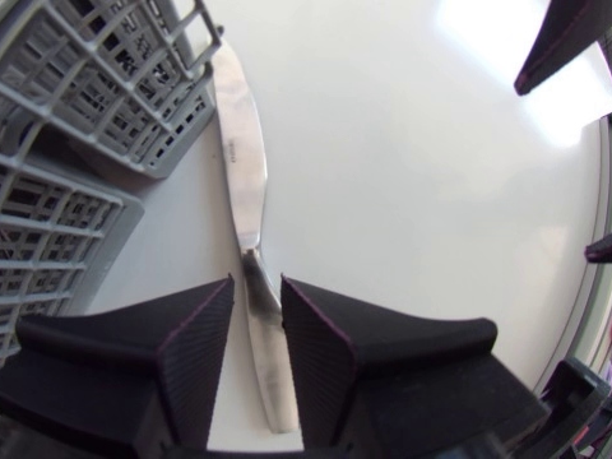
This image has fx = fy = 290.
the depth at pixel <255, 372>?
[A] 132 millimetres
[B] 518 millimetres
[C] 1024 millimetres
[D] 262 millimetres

A

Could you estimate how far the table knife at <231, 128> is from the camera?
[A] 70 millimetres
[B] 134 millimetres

B

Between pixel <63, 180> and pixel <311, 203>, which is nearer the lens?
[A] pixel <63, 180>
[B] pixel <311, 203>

A

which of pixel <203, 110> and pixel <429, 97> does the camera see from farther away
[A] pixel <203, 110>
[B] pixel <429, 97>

B

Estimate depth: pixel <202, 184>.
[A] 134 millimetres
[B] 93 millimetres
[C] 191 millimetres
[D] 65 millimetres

A

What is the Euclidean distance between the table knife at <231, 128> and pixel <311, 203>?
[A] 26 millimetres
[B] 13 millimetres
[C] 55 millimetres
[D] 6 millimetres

C

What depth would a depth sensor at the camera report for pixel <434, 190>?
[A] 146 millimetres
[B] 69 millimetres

A

